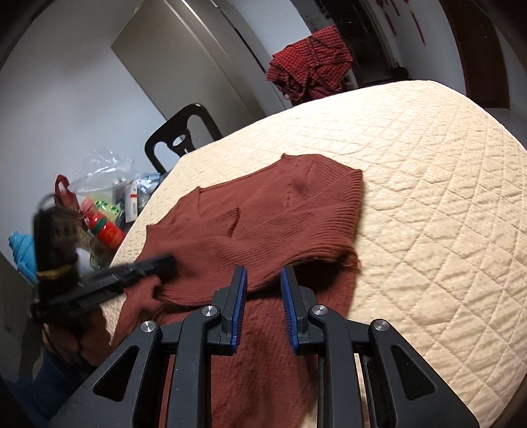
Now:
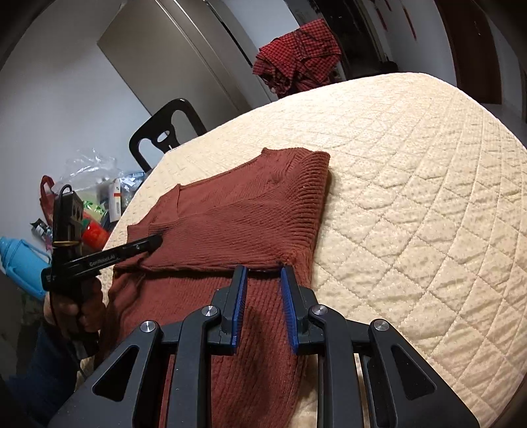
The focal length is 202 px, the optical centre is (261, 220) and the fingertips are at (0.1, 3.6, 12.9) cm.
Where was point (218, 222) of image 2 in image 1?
[241, 221]
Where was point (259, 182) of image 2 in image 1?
[280, 186]
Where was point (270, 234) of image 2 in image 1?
[291, 236]
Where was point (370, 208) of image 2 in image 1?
[382, 209]
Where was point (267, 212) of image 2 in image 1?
[288, 215]
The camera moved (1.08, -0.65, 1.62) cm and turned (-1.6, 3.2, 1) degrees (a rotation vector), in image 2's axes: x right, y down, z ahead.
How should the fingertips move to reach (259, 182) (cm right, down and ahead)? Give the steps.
Match in image 1: (280, 186)
Lens distortion: small
Without the rotation = (280, 186) rotated by (1.6, -3.2, -1) degrees = (268, 180)
Disparity in x = 268 - 259 = 9 px, too small to triangulate
Depth by eye ≈ 23.8 cm
Right of the camera = (x - centre x) × depth / focal length = (259 - 261) × 23.8 / 202 = -0.2 cm
Down from the camera = (y - centre y) × depth / focal length = (182 - 220) × 23.8 / 202 = -4.5 cm
From the fingertips = (right, down, depth) - fingertips = (-0.2, -4.5, 23.8) - (0.1, 3.6, 12.9) = (-0.3, -8.1, 10.9) cm
Between the fingers? no
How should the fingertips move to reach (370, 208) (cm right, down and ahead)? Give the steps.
Match in image 1: (382, 209)
Lens distortion: too large to triangulate
Depth by eye ≈ 15.1 cm
Right of the camera ≈ 9.1 cm
Down from the camera ≈ -1.0 cm
From the fingertips = (right, down, depth) - fingertips = (9.1, -1.0, 15.1) - (0.1, 3.6, 12.9) = (9.0, -4.6, 2.2) cm
Between the fingers? no
